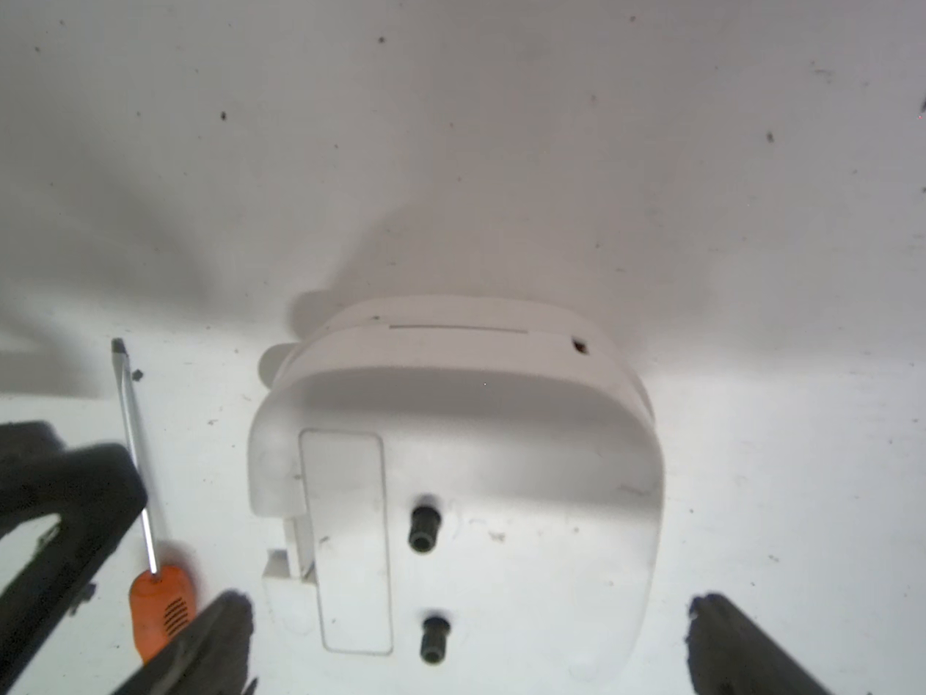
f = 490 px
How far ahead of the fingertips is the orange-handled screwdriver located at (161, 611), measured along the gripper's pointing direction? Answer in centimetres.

4 centimetres.

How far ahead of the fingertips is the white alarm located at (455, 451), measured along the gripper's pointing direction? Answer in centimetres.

2 centimetres.

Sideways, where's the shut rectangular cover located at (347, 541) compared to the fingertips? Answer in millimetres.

26 millimetres to the left.

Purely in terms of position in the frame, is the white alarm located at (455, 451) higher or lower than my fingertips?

Higher.

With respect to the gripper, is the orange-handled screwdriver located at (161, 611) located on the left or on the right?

Left.

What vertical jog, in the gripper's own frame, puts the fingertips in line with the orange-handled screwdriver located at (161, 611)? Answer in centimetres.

6 centimetres down.

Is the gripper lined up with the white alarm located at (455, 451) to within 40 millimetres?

Yes.

